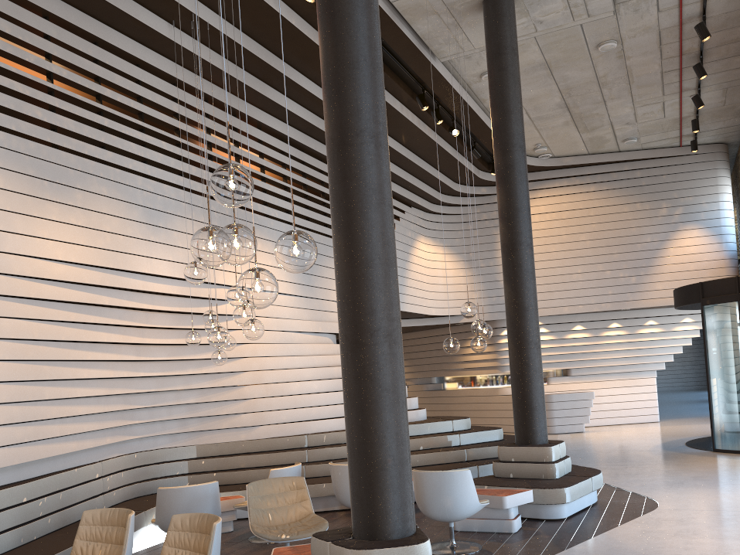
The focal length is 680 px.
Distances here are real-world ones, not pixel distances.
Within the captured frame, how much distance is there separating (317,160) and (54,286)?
5.86 metres

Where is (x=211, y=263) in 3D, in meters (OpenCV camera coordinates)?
(-0.64, -0.05, 2.78)

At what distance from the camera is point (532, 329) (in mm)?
7899

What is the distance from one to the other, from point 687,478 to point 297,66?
7.47m

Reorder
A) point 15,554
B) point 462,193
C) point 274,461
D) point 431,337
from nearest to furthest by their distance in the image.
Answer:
point 15,554 → point 274,461 → point 462,193 → point 431,337

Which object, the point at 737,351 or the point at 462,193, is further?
the point at 462,193

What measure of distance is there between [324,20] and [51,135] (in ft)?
11.3

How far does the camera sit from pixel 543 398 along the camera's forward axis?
7.86 meters

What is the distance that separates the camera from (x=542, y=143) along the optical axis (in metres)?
14.5

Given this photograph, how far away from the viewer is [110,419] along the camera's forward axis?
23.8 feet

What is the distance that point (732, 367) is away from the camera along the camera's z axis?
35.3ft

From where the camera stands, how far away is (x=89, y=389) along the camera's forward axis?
6753 mm

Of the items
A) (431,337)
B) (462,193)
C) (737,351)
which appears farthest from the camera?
(431,337)

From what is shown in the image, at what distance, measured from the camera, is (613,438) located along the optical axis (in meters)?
13.7

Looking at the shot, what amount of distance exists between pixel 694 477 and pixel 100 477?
292 inches

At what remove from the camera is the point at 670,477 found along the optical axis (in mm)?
8910

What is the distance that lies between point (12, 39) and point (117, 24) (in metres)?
1.21

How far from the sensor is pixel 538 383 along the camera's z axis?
7.83 metres

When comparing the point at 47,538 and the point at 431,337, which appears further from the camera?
the point at 431,337

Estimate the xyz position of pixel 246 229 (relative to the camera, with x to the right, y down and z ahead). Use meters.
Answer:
(-0.49, -0.19, 2.75)

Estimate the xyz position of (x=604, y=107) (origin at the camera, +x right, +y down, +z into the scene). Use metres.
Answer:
(4.20, -3.03, 12.75)

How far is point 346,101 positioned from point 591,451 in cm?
985
